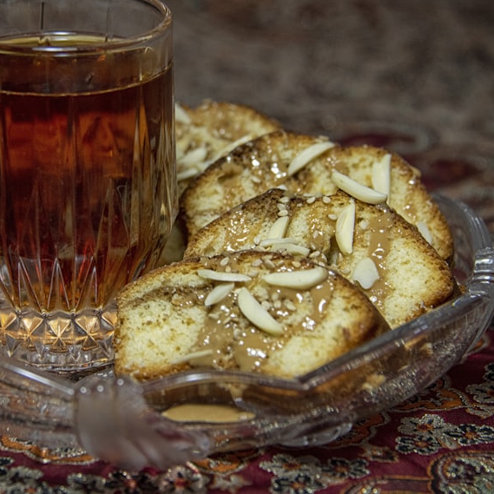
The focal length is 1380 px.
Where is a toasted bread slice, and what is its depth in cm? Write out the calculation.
Pixel: (239, 316)
Edge pixels: (116, 326), (377, 311)
Size in the image = sqrt((377 - 116)^2 + (326 - 311)^2) = 261 px
Real size: about 6.9 cm
Distance = focal length * real size / size in the image = 1380 * 6.9 / 261 = 36.5 cm
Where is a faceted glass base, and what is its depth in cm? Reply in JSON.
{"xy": [41, 334], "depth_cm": 41.3}
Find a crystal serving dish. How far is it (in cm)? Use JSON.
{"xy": [103, 404], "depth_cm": 33.6}
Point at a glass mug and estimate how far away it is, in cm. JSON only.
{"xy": [42, 158], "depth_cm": 38.6}
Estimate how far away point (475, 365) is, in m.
0.409
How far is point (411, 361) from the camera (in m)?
0.362
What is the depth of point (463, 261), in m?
0.431
